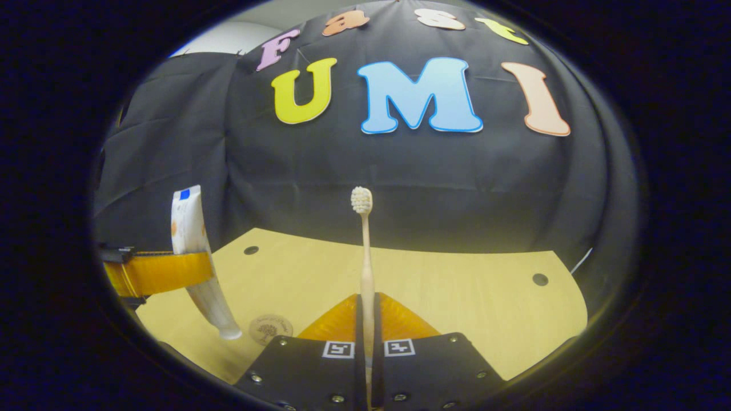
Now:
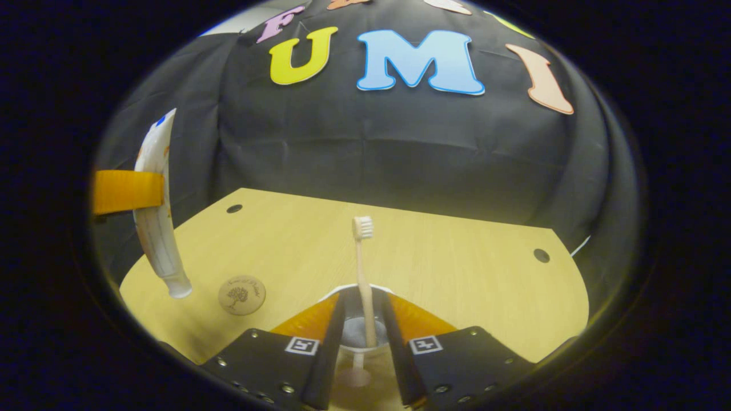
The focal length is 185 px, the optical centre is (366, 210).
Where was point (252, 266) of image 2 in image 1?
[277, 307]
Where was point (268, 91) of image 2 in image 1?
[275, 129]
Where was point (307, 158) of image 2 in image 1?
[318, 201]
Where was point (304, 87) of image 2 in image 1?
[309, 126]
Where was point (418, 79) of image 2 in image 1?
[420, 120]
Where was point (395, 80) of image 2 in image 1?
[397, 122]
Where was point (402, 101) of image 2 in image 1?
[405, 144]
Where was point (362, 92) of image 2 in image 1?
[367, 136]
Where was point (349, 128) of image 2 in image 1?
[357, 173]
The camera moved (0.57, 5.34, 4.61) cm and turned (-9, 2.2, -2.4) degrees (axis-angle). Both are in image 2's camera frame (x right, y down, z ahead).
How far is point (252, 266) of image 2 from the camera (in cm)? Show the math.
Match in image 1: (277, 307)
Lens distortion: too large to triangulate
Depth by eye ≈ 28.1 cm
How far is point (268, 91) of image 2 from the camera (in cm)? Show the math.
Match in image 1: (275, 129)
Lens distortion: too large to triangulate
Depth by eye ≈ 50.9 cm
